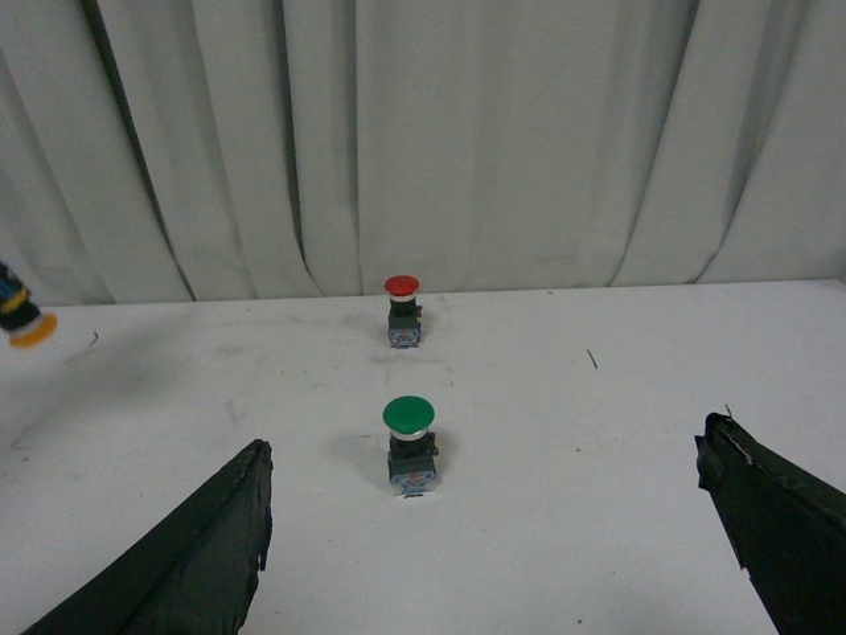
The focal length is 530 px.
Question: what's the side-to-side gap from the fingers to the yellow button at 24,322
A rough figure will do.
Answer: Left by 309mm

Question: Guess how far the yellow button at 24,322 is from the lens. A rough figure will do.
Answer: 392mm

